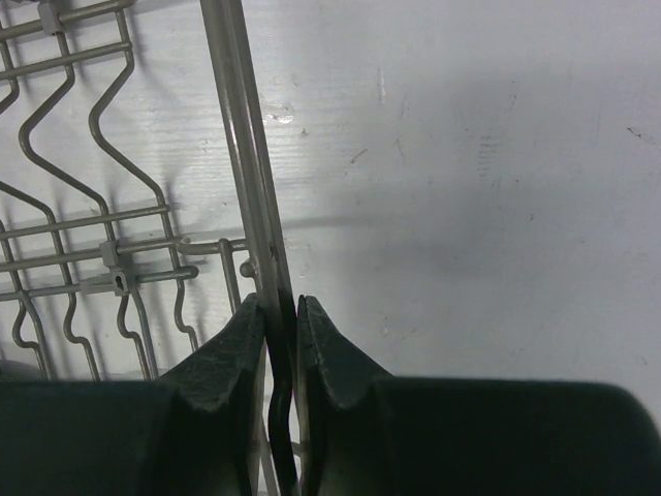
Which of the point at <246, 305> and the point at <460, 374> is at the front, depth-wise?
The point at <246, 305>.

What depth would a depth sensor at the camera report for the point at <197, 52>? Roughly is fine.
~19 centimetres.

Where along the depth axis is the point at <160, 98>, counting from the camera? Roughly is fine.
~19 centimetres.

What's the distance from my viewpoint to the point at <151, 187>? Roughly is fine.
~20 centimetres.

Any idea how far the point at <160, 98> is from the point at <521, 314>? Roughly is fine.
~19 centimetres.

